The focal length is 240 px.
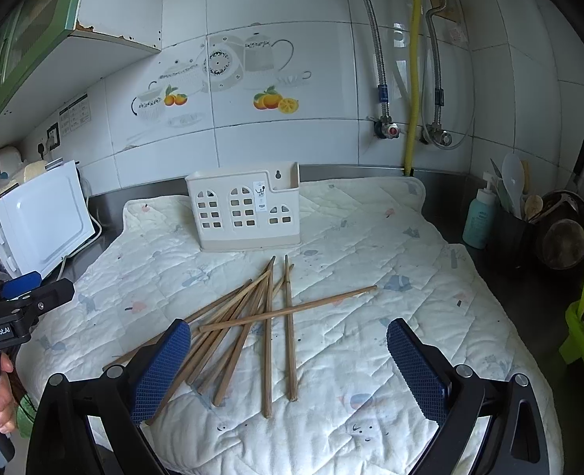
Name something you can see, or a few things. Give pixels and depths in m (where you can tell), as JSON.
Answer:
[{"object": "cream utensil holder", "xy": [244, 214], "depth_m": 0.407}, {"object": "quilted cream mat", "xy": [366, 261], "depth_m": 0.383}, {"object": "dark pot", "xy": [563, 241]}, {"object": "teal pump bottle", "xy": [480, 221], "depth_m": 0.388}, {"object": "steel counter", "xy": [496, 277]}]

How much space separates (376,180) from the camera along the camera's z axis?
0.522m

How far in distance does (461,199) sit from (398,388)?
1.801ft

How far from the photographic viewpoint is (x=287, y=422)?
165 mm

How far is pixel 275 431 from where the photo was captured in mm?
157

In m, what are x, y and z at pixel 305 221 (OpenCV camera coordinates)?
(0.031, -0.034, 0.530)

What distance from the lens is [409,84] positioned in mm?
437

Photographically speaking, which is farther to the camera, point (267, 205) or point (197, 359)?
point (267, 205)

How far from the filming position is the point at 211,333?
25.9 centimetres

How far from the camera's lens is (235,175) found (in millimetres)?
374

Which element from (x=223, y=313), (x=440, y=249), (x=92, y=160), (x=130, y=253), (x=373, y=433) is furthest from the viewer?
(x=92, y=160)

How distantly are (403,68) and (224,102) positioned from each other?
1.392 feet

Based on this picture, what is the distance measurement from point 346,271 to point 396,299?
92mm

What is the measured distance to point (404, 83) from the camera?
0.437 meters

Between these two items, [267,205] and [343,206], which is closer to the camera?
[267,205]

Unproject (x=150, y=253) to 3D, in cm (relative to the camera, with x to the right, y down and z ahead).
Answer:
(-29.8, 2.9, 44.8)

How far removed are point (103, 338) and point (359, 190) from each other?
1.859 ft

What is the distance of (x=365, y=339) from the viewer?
244 millimetres
